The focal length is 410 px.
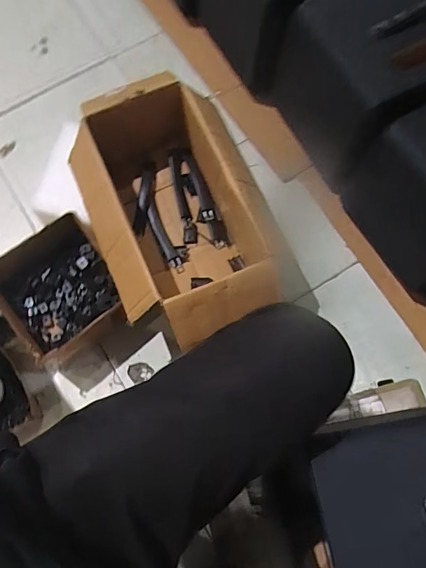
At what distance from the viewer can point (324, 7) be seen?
2.991ft

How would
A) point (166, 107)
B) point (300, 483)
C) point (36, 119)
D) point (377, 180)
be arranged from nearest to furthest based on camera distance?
point (300, 483) < point (166, 107) < point (377, 180) < point (36, 119)

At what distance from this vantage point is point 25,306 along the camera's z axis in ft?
2.771

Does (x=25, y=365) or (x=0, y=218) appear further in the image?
(x=0, y=218)

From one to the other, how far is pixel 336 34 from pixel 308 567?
1.091 m

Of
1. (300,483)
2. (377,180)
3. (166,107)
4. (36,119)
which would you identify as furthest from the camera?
(36,119)

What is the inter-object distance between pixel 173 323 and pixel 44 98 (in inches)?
29.91

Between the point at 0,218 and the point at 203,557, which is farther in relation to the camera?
the point at 0,218

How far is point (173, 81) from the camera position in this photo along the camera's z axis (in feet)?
2.638

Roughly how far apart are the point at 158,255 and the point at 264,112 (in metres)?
0.548

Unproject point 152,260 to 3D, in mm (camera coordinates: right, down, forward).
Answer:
(-127, -46, 853)

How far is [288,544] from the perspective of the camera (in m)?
0.654

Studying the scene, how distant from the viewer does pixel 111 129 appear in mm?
896

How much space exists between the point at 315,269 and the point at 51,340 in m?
0.606

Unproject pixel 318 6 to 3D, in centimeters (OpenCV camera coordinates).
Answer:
(20.6, -55.1, 90.0)

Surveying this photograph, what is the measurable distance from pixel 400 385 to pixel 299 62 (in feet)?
2.593

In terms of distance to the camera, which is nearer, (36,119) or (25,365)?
(25,365)

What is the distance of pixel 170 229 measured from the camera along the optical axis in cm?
85.6

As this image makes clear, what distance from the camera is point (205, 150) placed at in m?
0.807

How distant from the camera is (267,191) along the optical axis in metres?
1.028

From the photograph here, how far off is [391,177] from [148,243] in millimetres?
520

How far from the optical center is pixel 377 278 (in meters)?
0.953

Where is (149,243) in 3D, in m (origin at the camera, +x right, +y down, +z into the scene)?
(-0.136, -0.082, 0.860)
